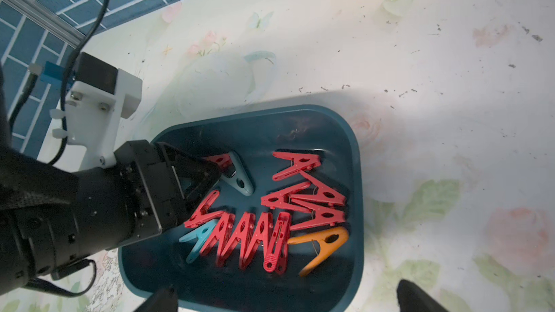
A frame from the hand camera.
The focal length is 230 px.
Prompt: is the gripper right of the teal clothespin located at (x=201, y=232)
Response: Yes

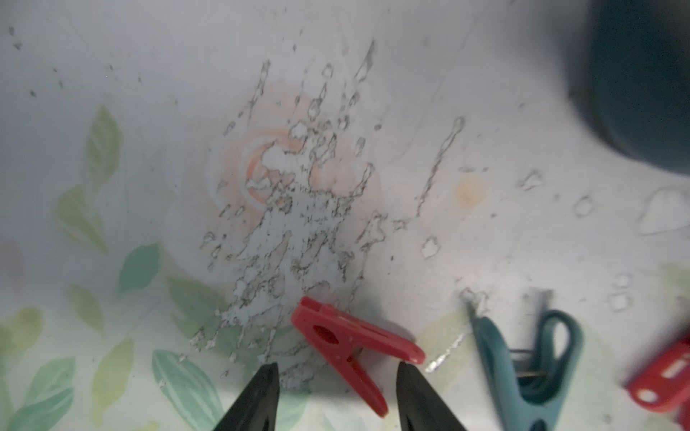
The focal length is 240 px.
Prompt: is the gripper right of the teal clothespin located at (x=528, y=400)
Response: No

